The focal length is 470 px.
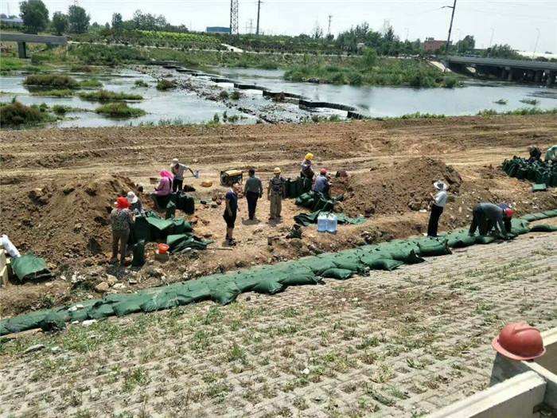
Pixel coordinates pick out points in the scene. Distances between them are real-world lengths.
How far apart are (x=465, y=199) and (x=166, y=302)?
9.92m

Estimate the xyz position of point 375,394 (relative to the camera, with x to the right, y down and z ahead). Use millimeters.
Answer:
(1027, 1953, 4969)

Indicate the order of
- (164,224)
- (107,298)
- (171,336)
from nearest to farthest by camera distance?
(171,336)
(107,298)
(164,224)

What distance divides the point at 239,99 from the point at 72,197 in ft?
95.8

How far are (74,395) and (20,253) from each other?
566 cm

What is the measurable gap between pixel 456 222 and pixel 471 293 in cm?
571

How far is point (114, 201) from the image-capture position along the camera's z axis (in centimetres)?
1122

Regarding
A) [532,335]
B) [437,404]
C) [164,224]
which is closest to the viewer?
[532,335]

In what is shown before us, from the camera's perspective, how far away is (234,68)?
252ft

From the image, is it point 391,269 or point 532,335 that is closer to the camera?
point 532,335

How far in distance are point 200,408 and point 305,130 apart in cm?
2051

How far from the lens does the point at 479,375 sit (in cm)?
526

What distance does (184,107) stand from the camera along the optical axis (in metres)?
34.7

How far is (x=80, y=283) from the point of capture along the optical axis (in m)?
9.11

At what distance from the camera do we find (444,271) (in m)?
9.50

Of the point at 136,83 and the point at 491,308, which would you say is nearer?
the point at 491,308

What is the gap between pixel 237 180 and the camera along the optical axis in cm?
1567

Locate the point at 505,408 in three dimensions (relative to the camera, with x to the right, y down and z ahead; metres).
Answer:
(1.64, 1.43, 3.40)

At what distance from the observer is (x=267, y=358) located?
599 centimetres

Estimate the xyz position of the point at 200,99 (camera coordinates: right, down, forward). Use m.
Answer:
(-6.35, -8.99, 38.62)

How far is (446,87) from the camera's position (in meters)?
66.1

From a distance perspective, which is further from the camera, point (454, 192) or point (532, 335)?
point (454, 192)

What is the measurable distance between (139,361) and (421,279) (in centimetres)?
539
